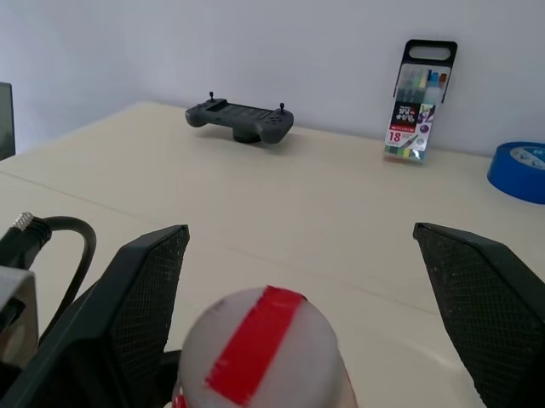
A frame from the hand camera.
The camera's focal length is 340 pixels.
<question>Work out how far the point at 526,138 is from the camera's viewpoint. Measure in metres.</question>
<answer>0.540 m</answer>
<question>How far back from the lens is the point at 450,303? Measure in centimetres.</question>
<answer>8.5 cm</answer>
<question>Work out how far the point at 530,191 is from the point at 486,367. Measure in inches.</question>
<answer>20.1 in</answer>
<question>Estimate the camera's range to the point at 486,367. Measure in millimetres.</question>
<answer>70 mm</answer>
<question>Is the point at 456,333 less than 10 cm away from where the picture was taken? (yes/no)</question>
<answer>yes</answer>
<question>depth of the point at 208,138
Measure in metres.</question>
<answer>0.665 m</answer>
